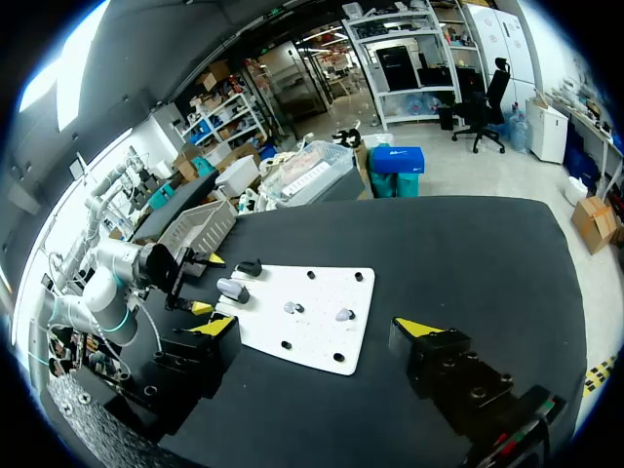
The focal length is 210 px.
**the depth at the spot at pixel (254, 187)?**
175.9 centimeters.

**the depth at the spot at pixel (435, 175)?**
154.6 centimeters.

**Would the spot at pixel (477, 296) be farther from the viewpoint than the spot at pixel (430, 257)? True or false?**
False.

